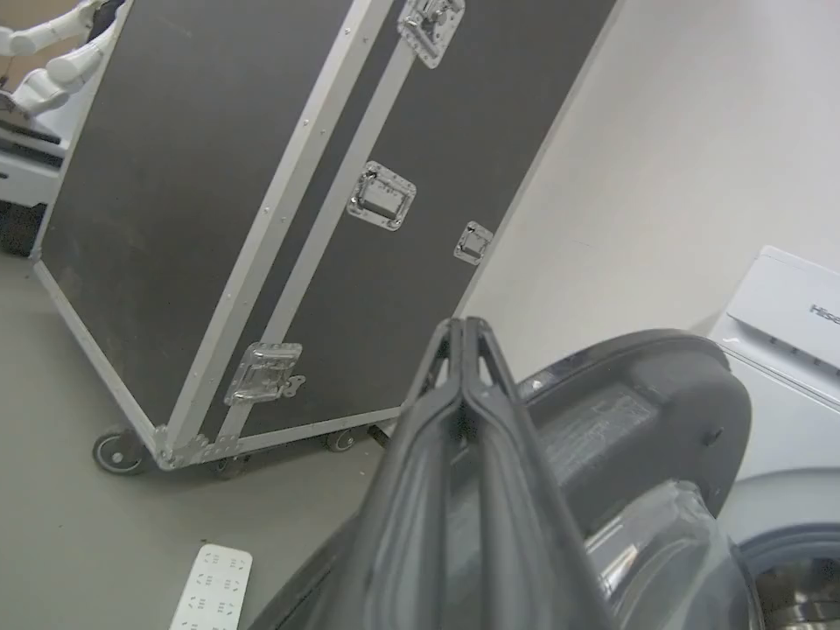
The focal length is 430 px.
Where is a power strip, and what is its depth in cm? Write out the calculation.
Location: (213, 599)
Endpoints: (185, 585), (243, 599)
Size in the image = √((243 - 185)² + (599 - 585)²) = 60 px
Real size ≈ 9.9 cm
Distance = focal length × real size / size in the image = 430 × 9.9 / 60 = 71.0 cm
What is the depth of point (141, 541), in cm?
75.0
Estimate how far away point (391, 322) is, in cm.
105.6
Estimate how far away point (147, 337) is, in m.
0.825
